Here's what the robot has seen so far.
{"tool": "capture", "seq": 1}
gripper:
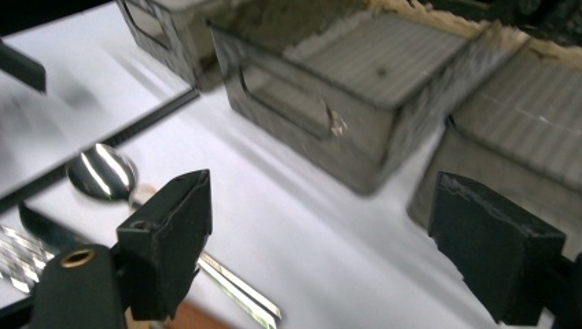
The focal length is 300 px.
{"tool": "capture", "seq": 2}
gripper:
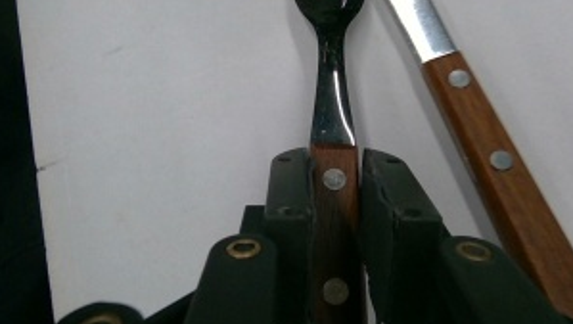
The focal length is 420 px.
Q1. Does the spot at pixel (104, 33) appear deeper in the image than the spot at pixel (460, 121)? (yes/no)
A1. Yes.

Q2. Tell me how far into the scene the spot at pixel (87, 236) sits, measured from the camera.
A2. Approx. 12 cm.

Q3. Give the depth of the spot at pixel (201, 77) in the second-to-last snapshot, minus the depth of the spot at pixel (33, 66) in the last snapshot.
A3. 13 cm.

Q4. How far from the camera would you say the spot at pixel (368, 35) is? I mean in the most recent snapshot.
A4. Approx. 14 cm.

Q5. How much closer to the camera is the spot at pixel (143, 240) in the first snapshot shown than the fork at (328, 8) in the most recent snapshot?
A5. 7 cm.

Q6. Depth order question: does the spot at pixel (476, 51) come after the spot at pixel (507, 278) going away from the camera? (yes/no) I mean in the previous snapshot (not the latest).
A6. Yes.

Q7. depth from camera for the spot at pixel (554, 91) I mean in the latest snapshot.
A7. Approx. 13 cm.

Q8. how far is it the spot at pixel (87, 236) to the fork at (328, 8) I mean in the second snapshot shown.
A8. Approx. 10 cm.

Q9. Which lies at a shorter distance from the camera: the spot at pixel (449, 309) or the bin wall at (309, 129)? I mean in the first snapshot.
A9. The spot at pixel (449, 309).

